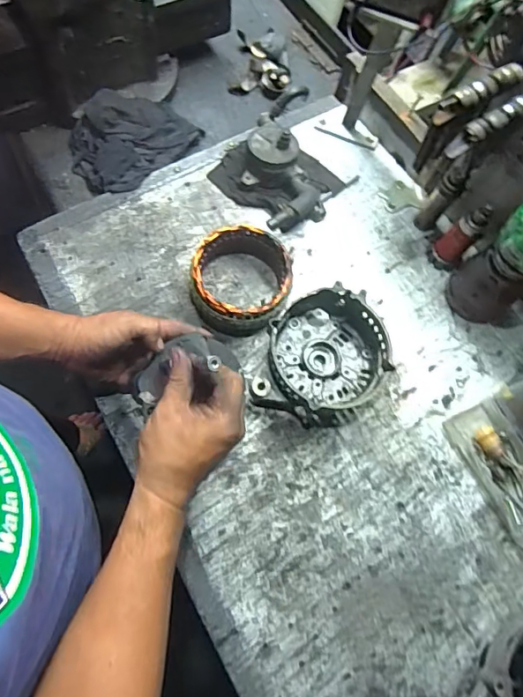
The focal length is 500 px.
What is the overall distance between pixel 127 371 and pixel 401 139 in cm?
56.0

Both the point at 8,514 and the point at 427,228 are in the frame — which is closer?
the point at 8,514

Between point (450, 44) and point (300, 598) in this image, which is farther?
point (450, 44)

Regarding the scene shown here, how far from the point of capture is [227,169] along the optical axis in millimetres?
745

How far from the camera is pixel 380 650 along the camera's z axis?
59.5 centimetres

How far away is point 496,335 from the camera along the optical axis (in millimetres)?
722

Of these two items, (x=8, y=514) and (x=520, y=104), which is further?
(x=520, y=104)

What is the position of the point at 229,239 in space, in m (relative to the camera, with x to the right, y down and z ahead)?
(-0.044, -0.154, 0.667)

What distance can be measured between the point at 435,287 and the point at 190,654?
1064 millimetres

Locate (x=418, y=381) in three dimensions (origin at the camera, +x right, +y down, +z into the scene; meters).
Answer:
(0.205, 0.036, 0.686)

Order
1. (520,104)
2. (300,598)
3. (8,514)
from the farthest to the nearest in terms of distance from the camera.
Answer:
1. (300,598)
2. (520,104)
3. (8,514)

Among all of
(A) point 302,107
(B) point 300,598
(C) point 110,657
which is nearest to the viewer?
(C) point 110,657

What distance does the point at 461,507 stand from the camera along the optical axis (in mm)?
645

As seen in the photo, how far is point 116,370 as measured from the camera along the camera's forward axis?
58.7cm

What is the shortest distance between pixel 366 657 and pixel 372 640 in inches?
0.68

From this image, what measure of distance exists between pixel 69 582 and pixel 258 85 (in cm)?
79.9

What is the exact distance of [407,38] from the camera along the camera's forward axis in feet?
1.866

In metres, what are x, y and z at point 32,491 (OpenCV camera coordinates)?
(-0.166, 0.100, 0.370)

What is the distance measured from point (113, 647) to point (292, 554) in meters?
0.253

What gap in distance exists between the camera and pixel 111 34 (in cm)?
64.1

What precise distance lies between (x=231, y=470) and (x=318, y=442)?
0.370 ft

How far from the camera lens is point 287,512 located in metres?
0.622

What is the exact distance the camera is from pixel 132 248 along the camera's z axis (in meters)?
0.692
